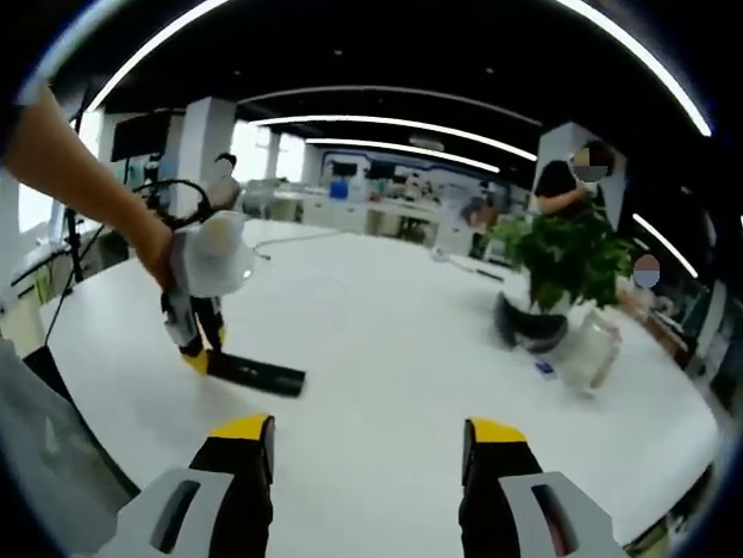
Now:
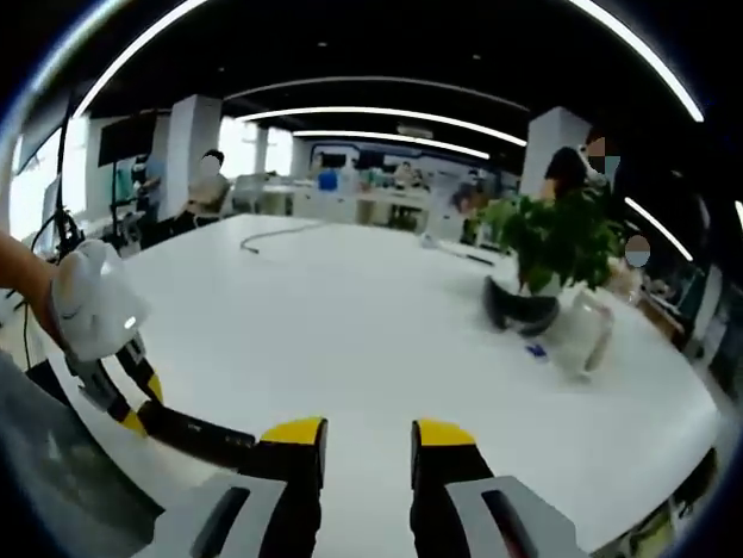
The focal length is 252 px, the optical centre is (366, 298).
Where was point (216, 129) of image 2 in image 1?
[229, 132]
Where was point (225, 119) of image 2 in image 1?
[239, 123]
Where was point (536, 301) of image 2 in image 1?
[546, 318]
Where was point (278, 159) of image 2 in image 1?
[289, 165]
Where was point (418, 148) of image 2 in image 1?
[429, 160]
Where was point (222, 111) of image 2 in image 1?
[235, 114]
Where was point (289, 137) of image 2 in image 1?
[302, 144]
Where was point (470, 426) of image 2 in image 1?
hidden
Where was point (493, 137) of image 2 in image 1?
[504, 151]
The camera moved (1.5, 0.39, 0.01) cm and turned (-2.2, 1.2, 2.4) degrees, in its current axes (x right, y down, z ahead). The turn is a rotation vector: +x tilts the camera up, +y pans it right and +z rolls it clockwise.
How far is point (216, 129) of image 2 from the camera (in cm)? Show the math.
Match in image 1: (229, 132)
Lens distortion: too large to triangulate
Depth: about 267.9 cm
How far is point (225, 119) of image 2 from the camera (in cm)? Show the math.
Match in image 1: (239, 123)
Lens distortion: too large to triangulate
Depth: about 283.9 cm
